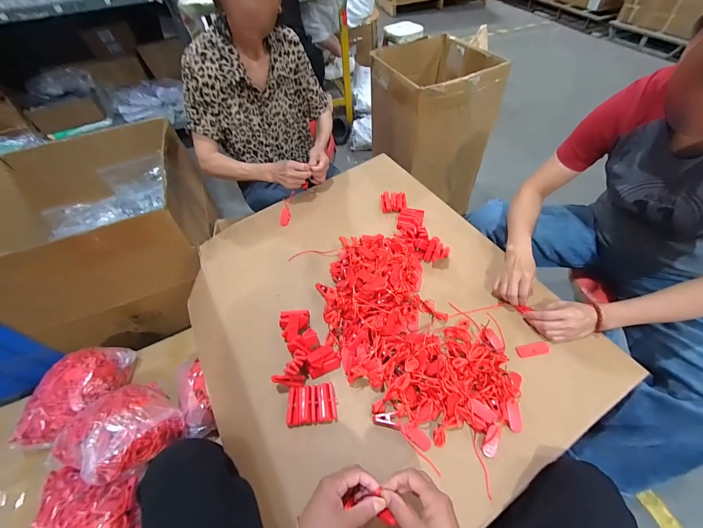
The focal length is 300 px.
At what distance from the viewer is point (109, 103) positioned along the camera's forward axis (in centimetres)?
186.4

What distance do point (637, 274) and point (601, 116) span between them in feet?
1.264

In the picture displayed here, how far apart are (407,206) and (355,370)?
18.06 inches

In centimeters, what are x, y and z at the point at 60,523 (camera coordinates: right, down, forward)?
(-51.0, 45.5, 52.9)

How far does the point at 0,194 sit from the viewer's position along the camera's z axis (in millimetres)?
913

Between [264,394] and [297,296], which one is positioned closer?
[264,394]

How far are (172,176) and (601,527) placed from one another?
1181mm

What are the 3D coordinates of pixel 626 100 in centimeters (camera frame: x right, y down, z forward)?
(51.6, -30.7, 56.4)

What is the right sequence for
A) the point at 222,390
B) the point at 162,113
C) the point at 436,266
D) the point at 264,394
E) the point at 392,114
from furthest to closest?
the point at 162,113 > the point at 392,114 > the point at 436,266 > the point at 222,390 > the point at 264,394

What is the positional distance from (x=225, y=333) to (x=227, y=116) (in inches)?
24.00

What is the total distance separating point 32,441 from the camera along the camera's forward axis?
67.4cm

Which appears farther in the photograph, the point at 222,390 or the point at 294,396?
the point at 222,390

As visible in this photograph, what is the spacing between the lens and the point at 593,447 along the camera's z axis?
67.1cm

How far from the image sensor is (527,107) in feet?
5.371

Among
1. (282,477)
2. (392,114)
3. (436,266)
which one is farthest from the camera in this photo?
(392,114)

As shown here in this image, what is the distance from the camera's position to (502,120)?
1.608m

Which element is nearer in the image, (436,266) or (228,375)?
(228,375)

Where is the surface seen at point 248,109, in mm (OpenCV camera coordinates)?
(-295, -443, 866)

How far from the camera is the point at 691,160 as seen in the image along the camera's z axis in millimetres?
520

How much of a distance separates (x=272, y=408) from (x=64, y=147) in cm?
116.3

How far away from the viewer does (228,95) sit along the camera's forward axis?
0.836 meters

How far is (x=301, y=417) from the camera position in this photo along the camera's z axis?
1.722 ft

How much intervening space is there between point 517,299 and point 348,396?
381mm
